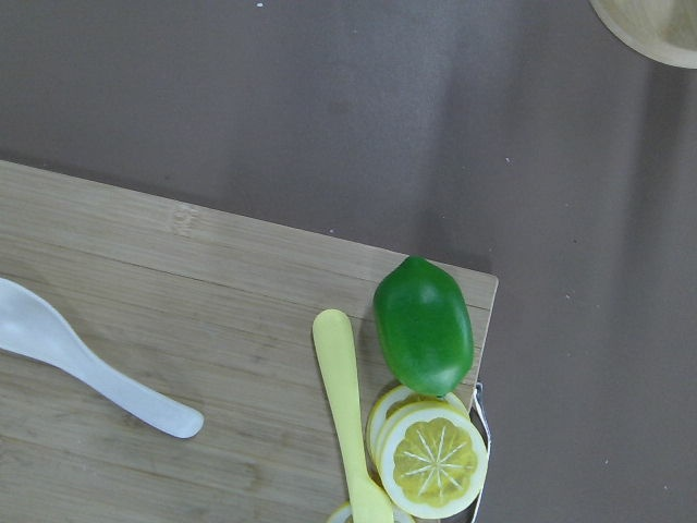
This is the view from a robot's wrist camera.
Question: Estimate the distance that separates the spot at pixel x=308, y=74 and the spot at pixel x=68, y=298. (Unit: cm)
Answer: ~19.6 cm

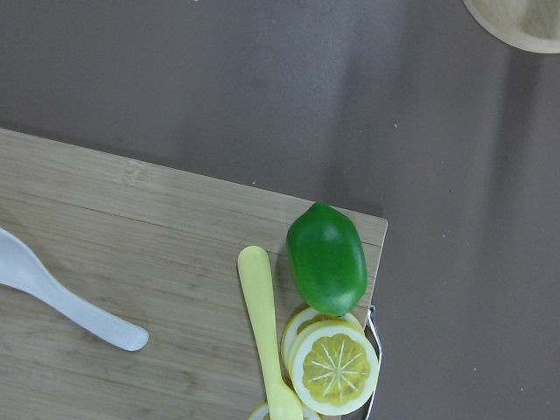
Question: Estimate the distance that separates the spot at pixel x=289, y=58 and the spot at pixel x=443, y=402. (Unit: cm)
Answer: ~28.3 cm

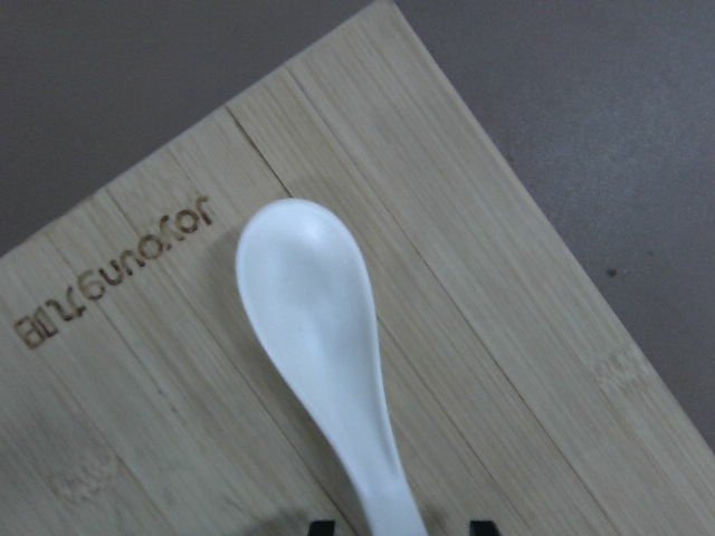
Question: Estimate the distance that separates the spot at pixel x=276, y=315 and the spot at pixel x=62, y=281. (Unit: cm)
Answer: ~6.7 cm

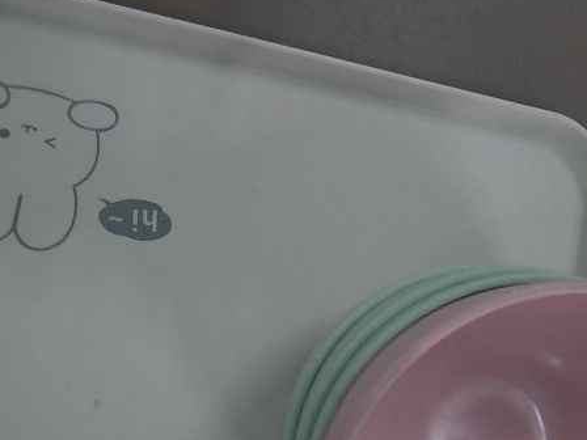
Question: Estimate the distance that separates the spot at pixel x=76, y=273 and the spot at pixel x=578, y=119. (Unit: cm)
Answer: ~23.1 cm

